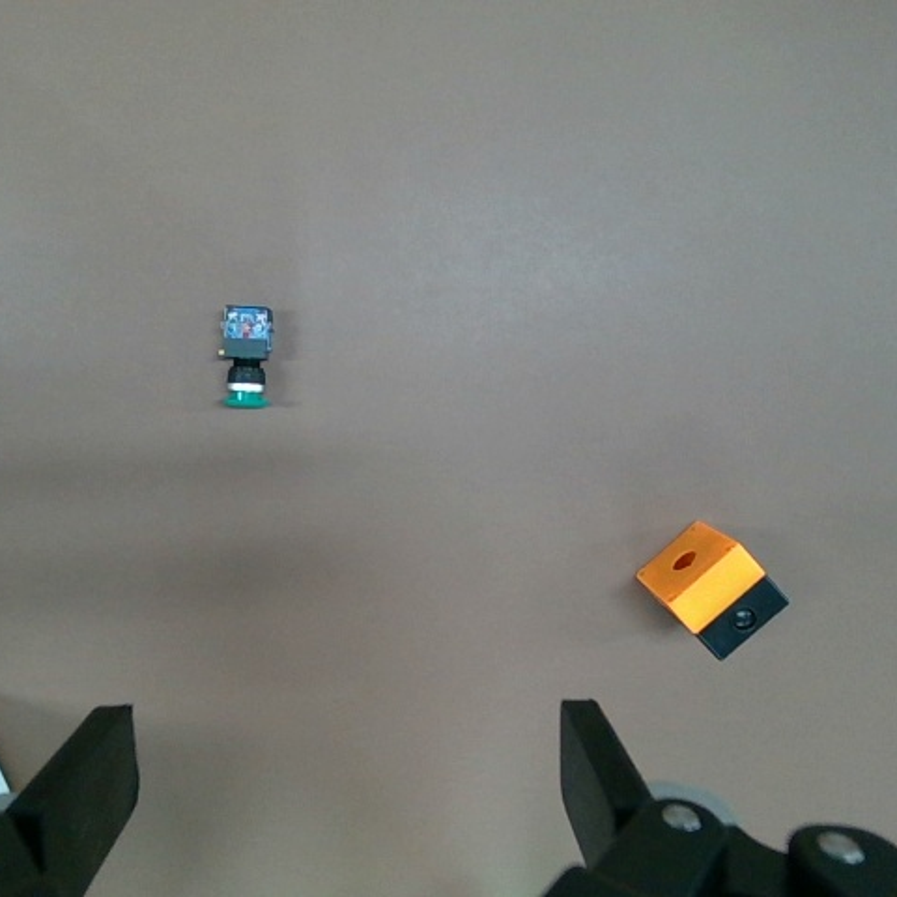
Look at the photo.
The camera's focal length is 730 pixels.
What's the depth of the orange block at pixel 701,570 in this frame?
About 55.9 centimetres.
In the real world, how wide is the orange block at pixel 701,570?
Close to 7.3 centimetres.
